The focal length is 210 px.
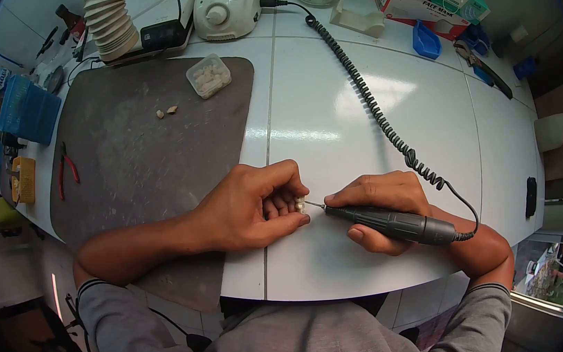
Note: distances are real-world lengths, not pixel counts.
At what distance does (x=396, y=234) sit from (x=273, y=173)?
0.14 meters

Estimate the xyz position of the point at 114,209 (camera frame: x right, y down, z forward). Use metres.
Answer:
(-0.277, 0.060, 0.269)

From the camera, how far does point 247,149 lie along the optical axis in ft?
0.90

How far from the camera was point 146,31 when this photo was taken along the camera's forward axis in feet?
0.74

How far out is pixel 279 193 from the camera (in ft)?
0.82

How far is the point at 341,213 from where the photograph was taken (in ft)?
0.71

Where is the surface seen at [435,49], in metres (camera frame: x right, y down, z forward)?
(0.307, -0.247, 0.283)

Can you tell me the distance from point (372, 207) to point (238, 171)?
0.14 metres

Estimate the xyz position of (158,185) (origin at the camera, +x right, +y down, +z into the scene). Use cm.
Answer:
(-17.8, 1.5, 27.0)

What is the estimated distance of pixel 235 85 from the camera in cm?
27.7

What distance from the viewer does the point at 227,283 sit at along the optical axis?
26.5 cm

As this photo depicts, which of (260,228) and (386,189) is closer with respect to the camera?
(386,189)

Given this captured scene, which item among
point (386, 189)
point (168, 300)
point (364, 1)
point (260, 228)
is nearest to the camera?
point (386, 189)

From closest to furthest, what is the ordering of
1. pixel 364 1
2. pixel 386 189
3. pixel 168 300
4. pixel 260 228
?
pixel 386 189, pixel 260 228, pixel 168 300, pixel 364 1

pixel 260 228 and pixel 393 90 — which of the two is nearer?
pixel 260 228

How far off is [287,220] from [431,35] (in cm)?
44.5

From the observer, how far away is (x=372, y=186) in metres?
0.19

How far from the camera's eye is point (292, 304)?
388 millimetres

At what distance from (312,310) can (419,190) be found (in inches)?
11.95

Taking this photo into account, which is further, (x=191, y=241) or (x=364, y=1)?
(x=364, y=1)

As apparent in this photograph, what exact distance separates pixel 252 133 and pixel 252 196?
10.8 cm

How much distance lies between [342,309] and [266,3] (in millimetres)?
551

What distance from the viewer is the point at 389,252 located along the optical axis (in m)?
0.19
